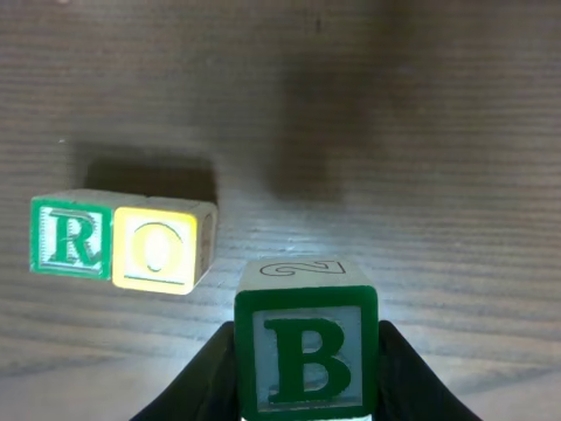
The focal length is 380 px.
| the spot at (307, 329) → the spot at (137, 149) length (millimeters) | 118 |
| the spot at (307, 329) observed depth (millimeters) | 77 |
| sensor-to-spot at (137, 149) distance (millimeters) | 161 |
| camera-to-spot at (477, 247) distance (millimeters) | 157 |
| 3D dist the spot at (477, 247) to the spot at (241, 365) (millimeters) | 122 |
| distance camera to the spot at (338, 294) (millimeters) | 77 |
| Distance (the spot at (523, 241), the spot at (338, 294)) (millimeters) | 120 |
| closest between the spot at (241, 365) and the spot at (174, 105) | spot at (241, 365) |
